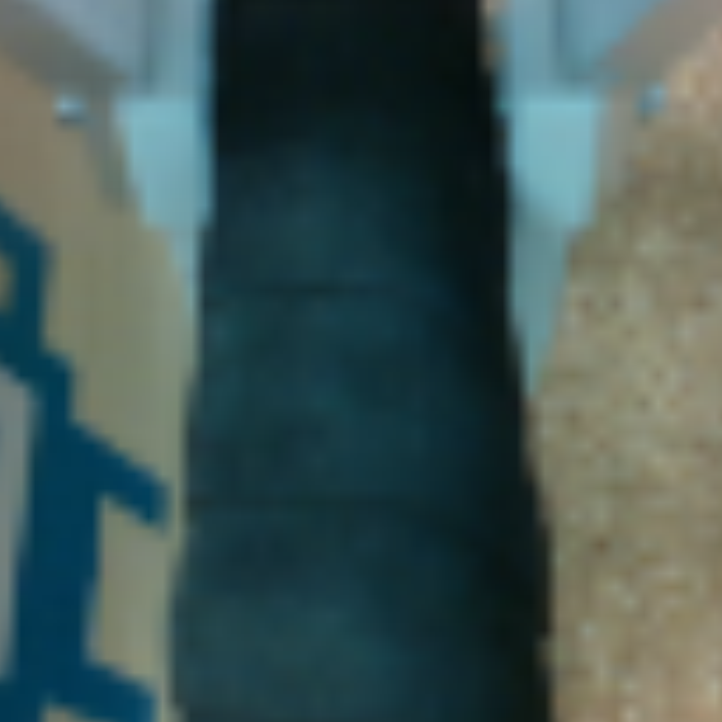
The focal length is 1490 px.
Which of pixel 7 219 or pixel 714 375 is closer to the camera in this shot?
pixel 7 219

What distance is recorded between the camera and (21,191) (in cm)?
15.8

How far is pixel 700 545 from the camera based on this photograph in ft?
0.883

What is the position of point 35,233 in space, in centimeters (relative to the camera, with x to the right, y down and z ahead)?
(-3.4, -1.4, 15.9)

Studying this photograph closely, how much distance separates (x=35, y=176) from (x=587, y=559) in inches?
5.96

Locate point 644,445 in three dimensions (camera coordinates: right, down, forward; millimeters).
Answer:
(54, 16, 283)

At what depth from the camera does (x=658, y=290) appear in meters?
0.297

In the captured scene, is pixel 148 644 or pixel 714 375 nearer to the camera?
pixel 148 644

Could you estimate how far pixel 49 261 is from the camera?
0.161 metres

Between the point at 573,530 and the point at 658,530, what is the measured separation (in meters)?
0.017

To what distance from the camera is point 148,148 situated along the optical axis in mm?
147

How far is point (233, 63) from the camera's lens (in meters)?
0.157

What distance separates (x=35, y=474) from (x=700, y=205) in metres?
0.185

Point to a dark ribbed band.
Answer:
[346,474]

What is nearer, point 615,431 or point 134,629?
point 134,629

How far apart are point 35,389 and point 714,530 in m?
0.153

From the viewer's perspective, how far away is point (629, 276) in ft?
0.990

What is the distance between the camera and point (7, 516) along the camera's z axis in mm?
148
